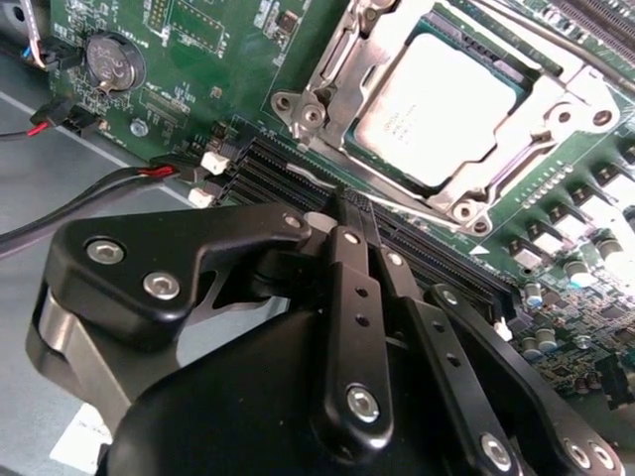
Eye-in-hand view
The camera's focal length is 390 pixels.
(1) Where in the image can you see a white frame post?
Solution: I don't see any white frame post in this image.
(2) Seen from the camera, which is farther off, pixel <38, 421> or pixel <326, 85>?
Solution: Pixel <326, 85>.
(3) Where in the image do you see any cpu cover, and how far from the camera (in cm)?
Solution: <349, 62>, 13.0 centimetres
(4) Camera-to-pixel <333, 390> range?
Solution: 6.4 centimetres.
